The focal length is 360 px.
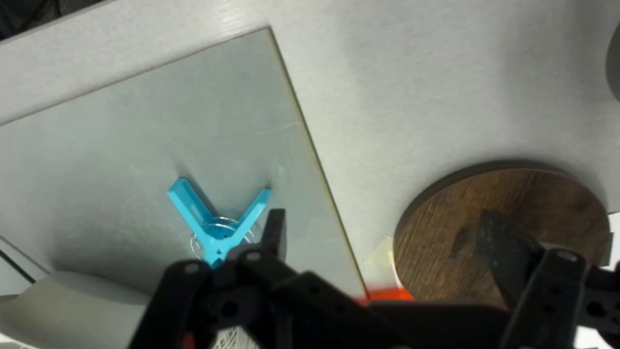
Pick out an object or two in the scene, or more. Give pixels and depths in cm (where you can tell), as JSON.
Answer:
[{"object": "peg", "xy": [213, 240], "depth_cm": 30.5}, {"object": "tape", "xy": [614, 66]}]

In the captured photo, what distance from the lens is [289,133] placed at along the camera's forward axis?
0.900 ft

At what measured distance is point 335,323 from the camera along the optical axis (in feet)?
0.26

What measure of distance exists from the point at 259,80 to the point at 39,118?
0.614ft

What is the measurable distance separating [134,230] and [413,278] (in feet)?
0.88

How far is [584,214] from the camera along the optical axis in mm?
276

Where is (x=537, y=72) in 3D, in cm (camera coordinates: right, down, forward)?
(15.2, -6.9, 23.9)

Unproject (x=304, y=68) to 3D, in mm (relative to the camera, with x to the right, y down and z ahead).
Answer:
(-5, -76, 252)

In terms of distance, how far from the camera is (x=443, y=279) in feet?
1.06

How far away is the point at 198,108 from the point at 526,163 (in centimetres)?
25.3

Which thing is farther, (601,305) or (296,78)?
(296,78)

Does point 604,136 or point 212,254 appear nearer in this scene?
point 604,136

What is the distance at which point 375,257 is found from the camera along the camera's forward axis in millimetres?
337

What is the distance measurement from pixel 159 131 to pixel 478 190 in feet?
0.84

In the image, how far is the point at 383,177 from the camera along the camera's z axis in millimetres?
292

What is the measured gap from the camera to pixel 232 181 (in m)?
0.30

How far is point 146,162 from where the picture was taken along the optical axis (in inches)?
11.80

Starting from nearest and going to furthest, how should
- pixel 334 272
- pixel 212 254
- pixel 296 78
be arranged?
1. pixel 296 78
2. pixel 212 254
3. pixel 334 272
